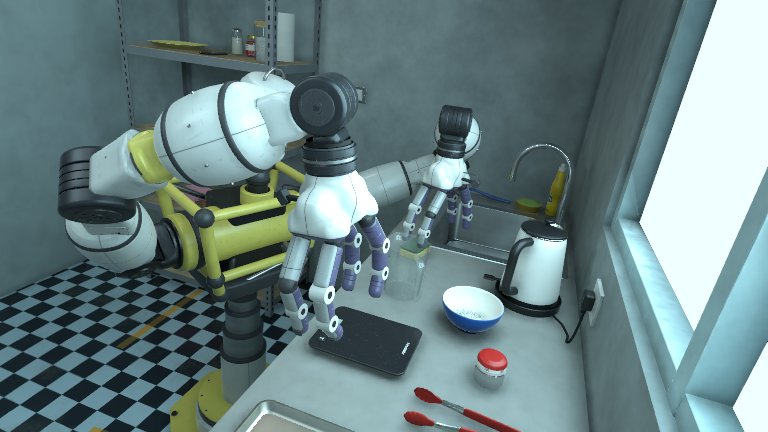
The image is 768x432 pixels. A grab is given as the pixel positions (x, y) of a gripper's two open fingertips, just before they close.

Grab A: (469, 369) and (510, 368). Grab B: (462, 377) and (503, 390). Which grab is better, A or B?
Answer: A

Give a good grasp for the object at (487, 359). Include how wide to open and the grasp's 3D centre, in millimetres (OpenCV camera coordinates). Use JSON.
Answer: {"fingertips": [[470, 362], [510, 375]], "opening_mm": 81, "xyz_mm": [219, 315, 914]}

